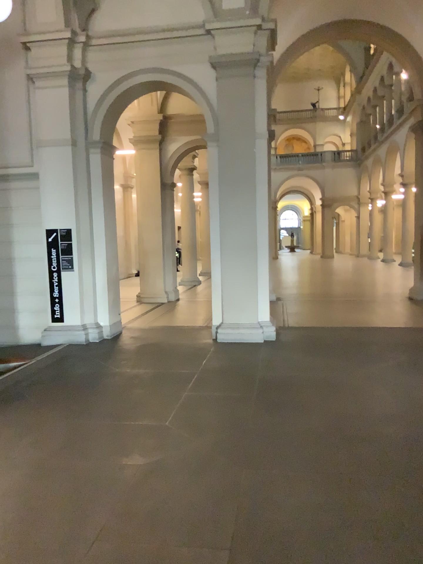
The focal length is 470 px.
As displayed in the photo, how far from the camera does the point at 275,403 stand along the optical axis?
4379mm

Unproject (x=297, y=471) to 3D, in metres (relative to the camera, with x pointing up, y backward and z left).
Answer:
(-1.30, -3.10, -0.58)

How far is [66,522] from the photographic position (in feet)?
8.56

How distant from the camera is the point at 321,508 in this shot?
8.81 ft

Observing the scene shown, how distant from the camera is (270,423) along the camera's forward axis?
392 cm

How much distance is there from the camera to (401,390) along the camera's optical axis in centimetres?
461

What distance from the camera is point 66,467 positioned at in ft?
10.6

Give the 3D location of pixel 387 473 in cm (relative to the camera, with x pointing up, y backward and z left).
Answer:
(-130, -305, -116)

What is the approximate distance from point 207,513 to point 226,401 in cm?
183

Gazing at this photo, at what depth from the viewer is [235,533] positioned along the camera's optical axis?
2486mm

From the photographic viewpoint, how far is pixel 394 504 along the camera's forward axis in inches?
107

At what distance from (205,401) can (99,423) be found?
1.03m

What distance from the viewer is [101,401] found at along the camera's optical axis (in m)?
4.57

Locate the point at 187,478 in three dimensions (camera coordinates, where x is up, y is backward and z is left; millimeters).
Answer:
(-1325, -3053, 153)
